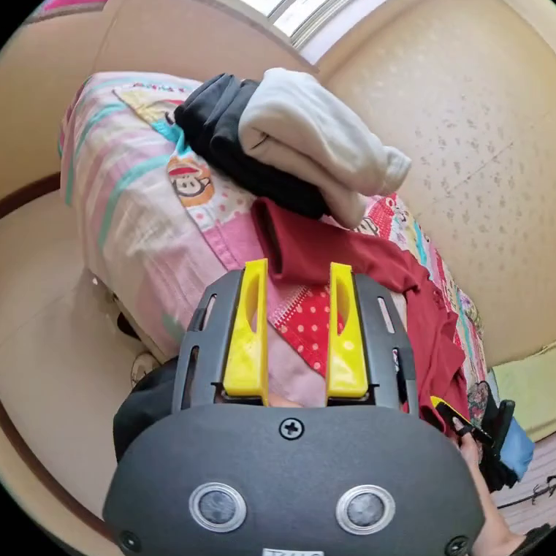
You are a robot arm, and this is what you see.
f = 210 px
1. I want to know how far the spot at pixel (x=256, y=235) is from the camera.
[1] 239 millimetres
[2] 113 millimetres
1
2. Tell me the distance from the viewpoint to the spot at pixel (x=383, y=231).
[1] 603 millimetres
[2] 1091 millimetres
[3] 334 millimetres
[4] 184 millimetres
1
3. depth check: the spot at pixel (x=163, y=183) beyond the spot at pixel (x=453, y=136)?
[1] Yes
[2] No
2
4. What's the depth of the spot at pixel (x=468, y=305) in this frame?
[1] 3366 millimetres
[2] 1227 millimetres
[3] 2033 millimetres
2
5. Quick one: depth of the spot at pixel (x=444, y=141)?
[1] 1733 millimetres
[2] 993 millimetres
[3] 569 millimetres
2
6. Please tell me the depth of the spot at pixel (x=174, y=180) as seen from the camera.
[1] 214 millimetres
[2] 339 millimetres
1
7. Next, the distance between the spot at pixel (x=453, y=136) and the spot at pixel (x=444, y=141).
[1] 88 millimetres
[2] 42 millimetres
1
